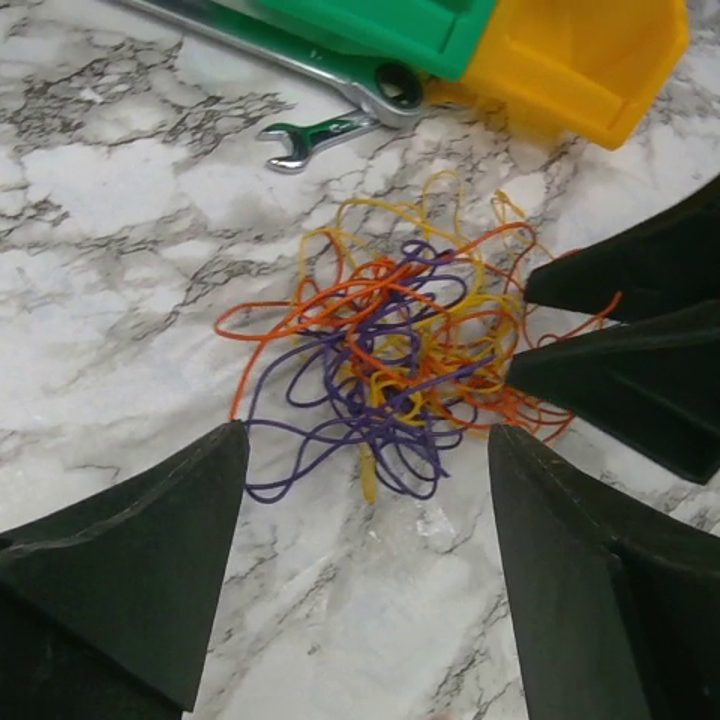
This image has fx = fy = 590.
(1) Along the approach axis, how far is the wrench at (381, 86) ahead of the jaws? Reply in plain English.
Solution: Still 22.8cm.
(2) Along the approach axis, how far is the yellow bin at (594, 93) ahead of the jaws? Reply in plain English.
Solution: Still 25.3cm.
(3) Sideways adjustment for the yellow bin at (594, 93)? Reply in plain English.
Solution: Maybe 12.0cm right.
